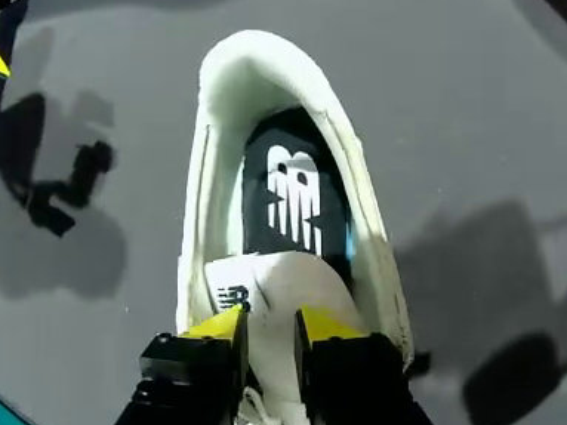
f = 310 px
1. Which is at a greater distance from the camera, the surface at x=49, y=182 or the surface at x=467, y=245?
the surface at x=49, y=182
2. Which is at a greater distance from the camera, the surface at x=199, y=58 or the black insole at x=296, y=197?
the surface at x=199, y=58
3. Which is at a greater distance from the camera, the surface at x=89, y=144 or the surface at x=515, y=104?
the surface at x=89, y=144
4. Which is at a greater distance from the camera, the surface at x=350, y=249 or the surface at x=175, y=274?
the surface at x=175, y=274
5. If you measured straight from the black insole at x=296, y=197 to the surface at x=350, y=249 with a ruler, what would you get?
3.9 cm
